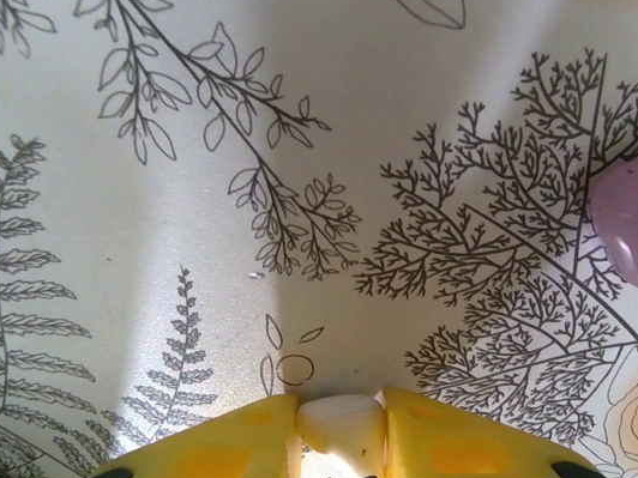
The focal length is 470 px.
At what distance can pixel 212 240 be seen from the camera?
2.94 inches

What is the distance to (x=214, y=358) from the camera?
8.5cm

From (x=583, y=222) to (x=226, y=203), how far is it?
0.059 meters

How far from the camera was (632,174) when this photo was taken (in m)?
0.065

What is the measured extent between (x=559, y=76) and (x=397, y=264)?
37 millimetres

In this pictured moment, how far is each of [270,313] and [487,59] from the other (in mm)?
53

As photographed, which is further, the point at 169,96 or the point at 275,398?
the point at 275,398

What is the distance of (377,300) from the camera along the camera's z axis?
82 mm

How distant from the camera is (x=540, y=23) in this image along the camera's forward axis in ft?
0.205

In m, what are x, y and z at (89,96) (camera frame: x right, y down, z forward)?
(-0.031, -0.019, 0.064)

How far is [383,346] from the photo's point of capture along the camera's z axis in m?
0.087

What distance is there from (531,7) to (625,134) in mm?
26

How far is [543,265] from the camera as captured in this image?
0.265 ft

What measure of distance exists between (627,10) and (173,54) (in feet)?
0.205

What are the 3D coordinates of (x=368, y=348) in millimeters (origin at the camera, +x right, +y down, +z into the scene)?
(9, 20, 87)

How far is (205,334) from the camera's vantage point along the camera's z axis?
0.272ft

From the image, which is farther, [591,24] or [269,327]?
[269,327]

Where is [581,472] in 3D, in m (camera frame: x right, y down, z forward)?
(0.034, 0.030, 0.059)

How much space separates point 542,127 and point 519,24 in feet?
0.051

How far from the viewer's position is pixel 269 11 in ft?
0.198

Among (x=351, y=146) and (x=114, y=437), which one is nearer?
(x=351, y=146)
